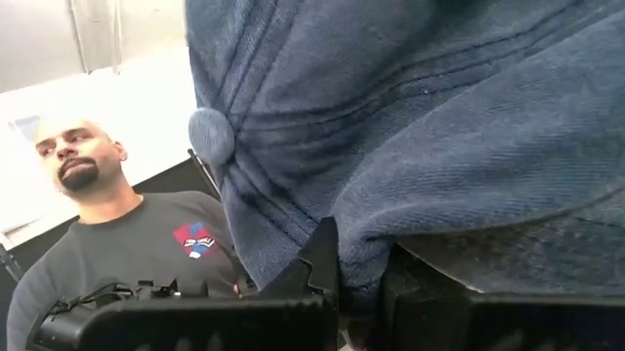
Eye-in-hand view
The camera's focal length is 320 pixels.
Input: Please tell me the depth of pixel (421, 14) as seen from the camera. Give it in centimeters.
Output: 9.6 cm
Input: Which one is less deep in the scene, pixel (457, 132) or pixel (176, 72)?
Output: pixel (457, 132)
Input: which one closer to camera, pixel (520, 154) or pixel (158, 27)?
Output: pixel (520, 154)
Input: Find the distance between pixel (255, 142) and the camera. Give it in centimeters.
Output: 12.2 cm
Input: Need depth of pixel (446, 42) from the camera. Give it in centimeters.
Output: 9.6 cm
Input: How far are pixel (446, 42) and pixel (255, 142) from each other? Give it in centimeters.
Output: 7.4 cm
